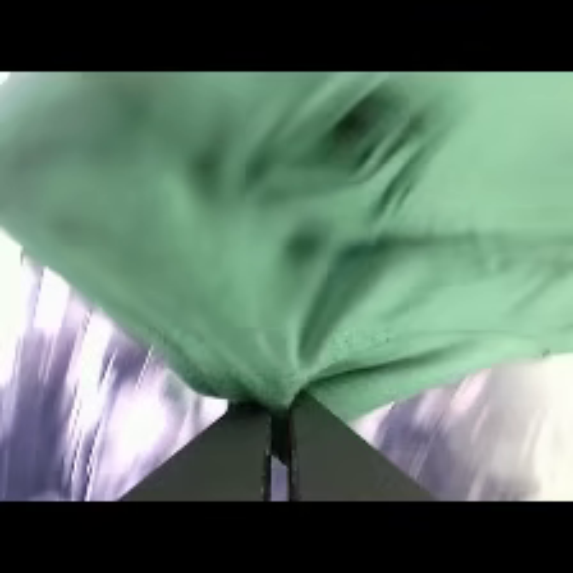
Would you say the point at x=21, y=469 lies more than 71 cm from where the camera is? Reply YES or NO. NO.
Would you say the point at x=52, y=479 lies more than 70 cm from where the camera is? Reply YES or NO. NO.
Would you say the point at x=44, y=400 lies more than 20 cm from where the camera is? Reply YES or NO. YES.
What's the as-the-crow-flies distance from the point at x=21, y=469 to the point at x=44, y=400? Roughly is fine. 4 cm.
